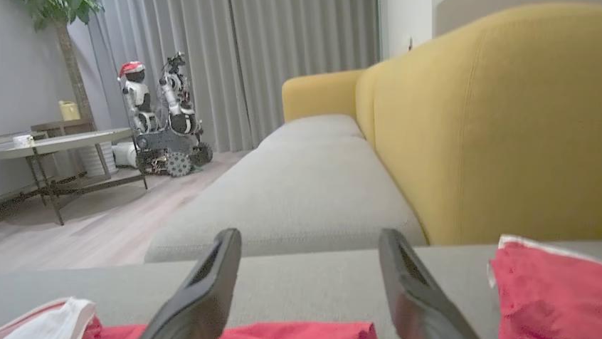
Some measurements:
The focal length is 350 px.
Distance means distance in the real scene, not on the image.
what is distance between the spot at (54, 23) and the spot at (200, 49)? 1.24 meters
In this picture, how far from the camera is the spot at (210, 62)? 3.74 meters
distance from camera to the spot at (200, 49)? 3.72 meters
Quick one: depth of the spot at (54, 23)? 3.05 meters
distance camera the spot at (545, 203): 0.54 meters
